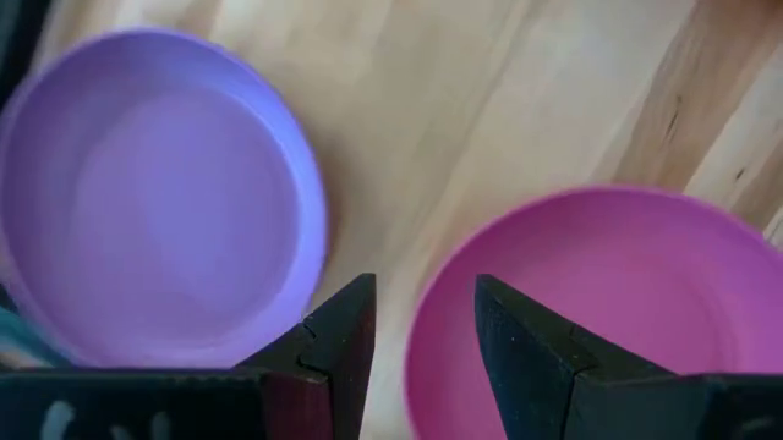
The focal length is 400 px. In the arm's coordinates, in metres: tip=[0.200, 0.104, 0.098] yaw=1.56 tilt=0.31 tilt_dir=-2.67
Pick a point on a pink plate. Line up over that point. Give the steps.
Pink plate: pixel (631, 258)
Where the gripper would land: (443, 242)
Gap right in the image: about 0.098 m
Gap up in the image: about -0.007 m
Image right, in the arm's axes = (cos(yaw), sin(yaw)) = (cos(1.56), sin(1.56)) = (0.011, 1.000)
Image up, in the arm's axes = (-sin(yaw), cos(yaw)) = (-1.000, 0.011)
Move = gap right * image right + gap up * image up = 0.098 * (0.011, 1.000) + (-0.007) * (-1.000, 0.011) = (0.008, 0.098) m
New position = tip + move = (0.200, 0.104) + (0.008, 0.098) = (0.208, 0.202) m
Distance to move = sqrt(0.008^2 + 0.098^2) = 0.098 m
Lined up to begin with (within 0.02 m)? 0.098 >= 0.02, so no
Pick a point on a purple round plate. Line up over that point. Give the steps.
Purple round plate: pixel (164, 207)
Where the gripper would land: (443, 242)
Gap right in the image: about -0.167 m
Gap up in the image: about 0.019 m
Image right, in the arm's axes = (cos(yaw), sin(yaw)) = (cos(1.56), sin(1.56)) = (0.011, 1.000)
Image up, in the arm's axes = (-sin(yaw), cos(yaw)) = (-1.000, 0.011)
Move = gap right * image right + gap up * image up = -0.167 * (0.011, 1.000) + 0.019 * (-1.000, 0.011) = (-0.021, -0.167) m
New position = tip + move = (0.200, 0.104) + (-0.021, -0.167) = (0.179, -0.063) m
Distance to move = sqrt((-0.021)^2 + (-0.167)^2) = 0.168 m
Lined up to begin with (within 0.02 m)? 0.168 >= 0.02, so no
